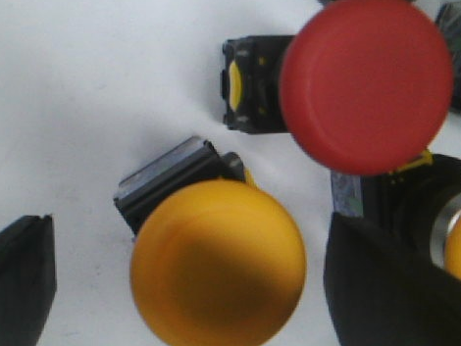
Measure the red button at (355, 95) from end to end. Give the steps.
Actual size ≈ 3.8 cm
Opposite edges: (303, 148), (431, 20)
Size in pixels = √((431 − 303)² + (148 − 20)²) = 181 px
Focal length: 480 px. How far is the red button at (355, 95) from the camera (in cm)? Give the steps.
Distance = focal length × actual size / size in pixels = 480 × 3.8 / 181 = 10.1 cm
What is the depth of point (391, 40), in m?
0.102
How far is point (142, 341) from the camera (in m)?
0.181
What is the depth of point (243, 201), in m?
0.101
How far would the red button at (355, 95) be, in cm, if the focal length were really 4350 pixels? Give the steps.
Distance = focal length × actual size / size in pixels = 4350 × 3.8 / 181 = 91.3 cm
